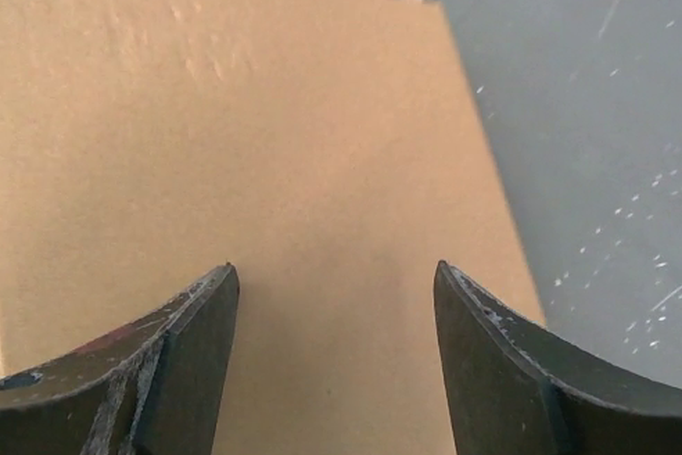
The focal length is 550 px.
The left-right offset of the cardboard at (129, 128) with respect to the end effector is 2.5 in left.
For the fingertips to be even with the cardboard at (129, 128), the arm must advance 1.7 in.
